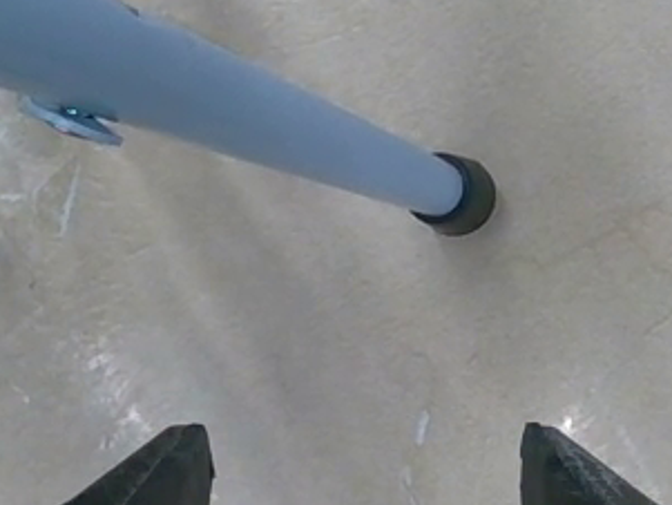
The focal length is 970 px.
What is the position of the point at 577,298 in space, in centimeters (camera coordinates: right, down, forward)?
(6.4, 1.2, 25.3)

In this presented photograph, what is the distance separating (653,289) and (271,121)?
0.487 feet

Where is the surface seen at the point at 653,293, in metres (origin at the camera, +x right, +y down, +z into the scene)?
(0.083, 0.011, 0.250)

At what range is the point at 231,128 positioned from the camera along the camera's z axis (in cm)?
12.9

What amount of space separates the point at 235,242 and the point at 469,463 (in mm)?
87

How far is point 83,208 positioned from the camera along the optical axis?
26.9cm

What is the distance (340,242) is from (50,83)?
0.539 ft

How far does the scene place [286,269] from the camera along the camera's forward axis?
0.26 m

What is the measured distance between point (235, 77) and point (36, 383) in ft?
0.57

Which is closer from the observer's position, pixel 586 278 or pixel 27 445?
pixel 586 278

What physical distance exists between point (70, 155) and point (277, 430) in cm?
9.4

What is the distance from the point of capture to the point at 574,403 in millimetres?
255

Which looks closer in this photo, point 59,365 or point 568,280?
point 568,280

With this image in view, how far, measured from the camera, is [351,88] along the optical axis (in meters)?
0.26

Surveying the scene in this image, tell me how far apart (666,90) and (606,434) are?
9.1cm

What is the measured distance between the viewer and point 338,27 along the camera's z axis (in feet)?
0.84

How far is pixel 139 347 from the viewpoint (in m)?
0.27

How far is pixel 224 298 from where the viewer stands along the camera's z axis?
10.47 inches

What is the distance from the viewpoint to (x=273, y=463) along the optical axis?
0.876ft

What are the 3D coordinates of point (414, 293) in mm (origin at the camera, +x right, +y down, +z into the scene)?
(21, 11, 259)
